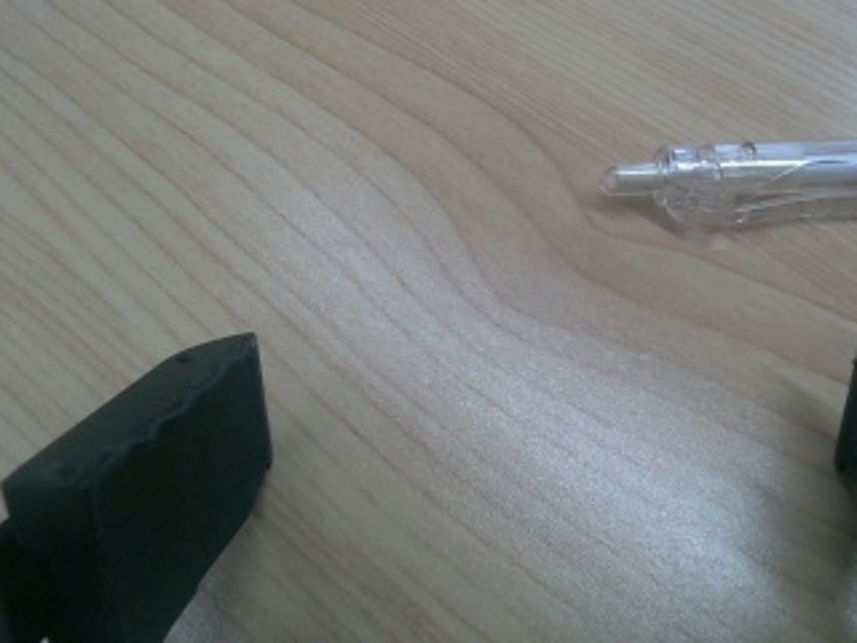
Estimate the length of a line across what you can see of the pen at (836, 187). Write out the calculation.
Actual size ~ 1.5 cm
Endpoints: (834, 140), (838, 215)
Apparent size = sqrt((838 - 834)**2 + (215 - 140)**2) = 75 px
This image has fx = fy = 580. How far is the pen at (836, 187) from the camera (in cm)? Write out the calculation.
Distance = focal length * actual size / apparent size = 580 * 1.5 / 75 = 11.6 cm
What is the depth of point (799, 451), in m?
0.096
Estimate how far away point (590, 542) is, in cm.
9.0
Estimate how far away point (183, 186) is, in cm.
12.1
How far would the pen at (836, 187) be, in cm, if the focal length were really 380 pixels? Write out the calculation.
Distance = focal length * actual size / apparent size = 380 * 1.5 / 75 = 7.6 cm
